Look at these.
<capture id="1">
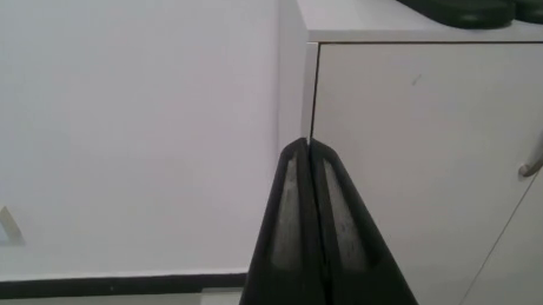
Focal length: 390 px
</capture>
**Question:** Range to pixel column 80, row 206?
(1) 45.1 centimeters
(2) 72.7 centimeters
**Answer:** (2) 72.7 centimeters

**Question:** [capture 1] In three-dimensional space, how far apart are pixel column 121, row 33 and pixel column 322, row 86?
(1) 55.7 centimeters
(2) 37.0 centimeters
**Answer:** (2) 37.0 centimeters

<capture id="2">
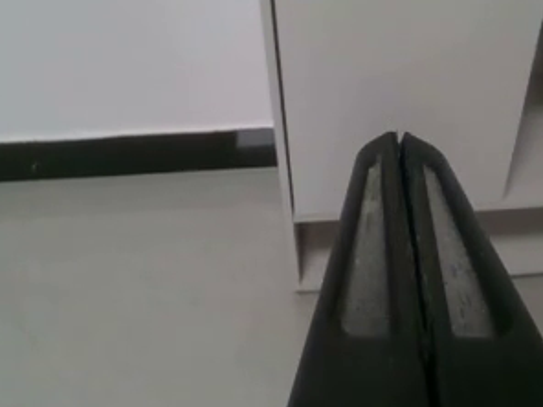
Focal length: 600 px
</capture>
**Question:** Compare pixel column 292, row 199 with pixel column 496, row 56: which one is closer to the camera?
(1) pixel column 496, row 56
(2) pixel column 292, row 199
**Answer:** (1) pixel column 496, row 56

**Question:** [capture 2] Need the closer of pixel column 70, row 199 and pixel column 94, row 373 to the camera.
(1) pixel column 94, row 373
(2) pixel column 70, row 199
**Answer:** (1) pixel column 94, row 373

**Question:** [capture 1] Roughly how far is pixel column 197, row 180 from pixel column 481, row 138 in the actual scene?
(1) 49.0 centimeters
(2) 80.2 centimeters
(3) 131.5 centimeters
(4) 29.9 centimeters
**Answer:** (1) 49.0 centimeters

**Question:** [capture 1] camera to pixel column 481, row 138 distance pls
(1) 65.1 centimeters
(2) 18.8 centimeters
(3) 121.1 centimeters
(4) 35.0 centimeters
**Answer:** (4) 35.0 centimeters

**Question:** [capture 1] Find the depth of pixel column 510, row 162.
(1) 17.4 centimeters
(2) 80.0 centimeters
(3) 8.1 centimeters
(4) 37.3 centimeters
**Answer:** (4) 37.3 centimeters

